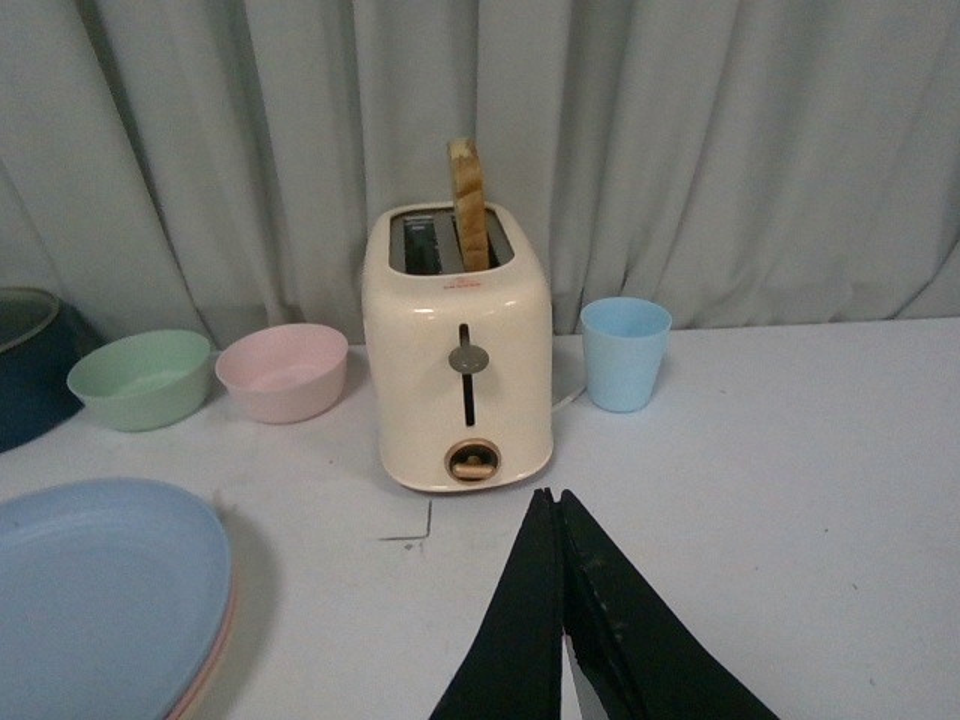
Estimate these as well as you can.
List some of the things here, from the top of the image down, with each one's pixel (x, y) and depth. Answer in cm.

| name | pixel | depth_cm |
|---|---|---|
| bread slice | [464, 162] | 41.7 |
| gray curtain | [222, 168] | 50.5 |
| dark blue pot | [42, 336] | 51.3 |
| light blue cup | [624, 339] | 49.4 |
| cream toaster | [461, 360] | 36.0 |
| pink bowl | [290, 372] | 59.7 |
| green bowl | [153, 380] | 59.2 |
| blue plate | [114, 593] | 37.4 |

